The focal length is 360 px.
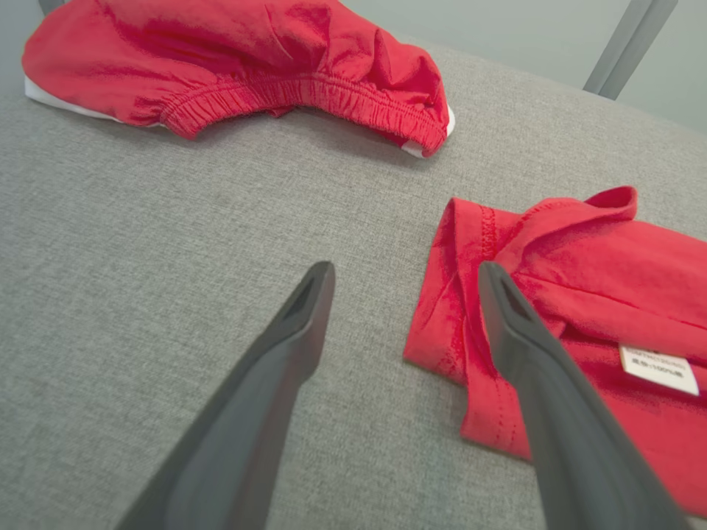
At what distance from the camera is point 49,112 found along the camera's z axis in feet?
0.70

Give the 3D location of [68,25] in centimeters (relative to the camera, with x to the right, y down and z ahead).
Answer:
(-16.5, -13.9, 21.2)

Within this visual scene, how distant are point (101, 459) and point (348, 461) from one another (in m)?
0.08

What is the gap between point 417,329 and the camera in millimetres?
145

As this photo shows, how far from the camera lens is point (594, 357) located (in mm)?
129

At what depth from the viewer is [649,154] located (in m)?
0.25

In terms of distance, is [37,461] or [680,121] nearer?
[37,461]

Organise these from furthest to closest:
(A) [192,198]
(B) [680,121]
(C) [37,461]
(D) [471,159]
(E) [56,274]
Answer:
(B) [680,121] → (D) [471,159] → (A) [192,198] → (E) [56,274] → (C) [37,461]

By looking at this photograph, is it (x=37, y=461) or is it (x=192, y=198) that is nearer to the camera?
(x=37, y=461)

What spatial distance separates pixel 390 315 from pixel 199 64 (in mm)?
174

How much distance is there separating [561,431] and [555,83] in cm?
38.6

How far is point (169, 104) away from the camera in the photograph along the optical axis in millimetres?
184

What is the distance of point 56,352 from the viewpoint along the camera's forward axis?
5.35 inches

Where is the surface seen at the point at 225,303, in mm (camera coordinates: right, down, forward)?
(-50, 15, 149)

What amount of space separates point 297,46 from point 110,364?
0.528 ft

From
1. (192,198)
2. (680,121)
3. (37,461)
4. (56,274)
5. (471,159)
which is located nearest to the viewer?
(37,461)

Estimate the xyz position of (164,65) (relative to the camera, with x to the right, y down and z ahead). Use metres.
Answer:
(-0.101, -0.107, 0.197)

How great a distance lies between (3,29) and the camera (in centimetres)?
60.5

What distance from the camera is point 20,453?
0.398ft

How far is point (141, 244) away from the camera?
0.16 meters

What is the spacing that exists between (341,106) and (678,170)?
261 millimetres

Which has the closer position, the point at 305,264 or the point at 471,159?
the point at 305,264

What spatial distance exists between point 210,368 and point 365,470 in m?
0.07
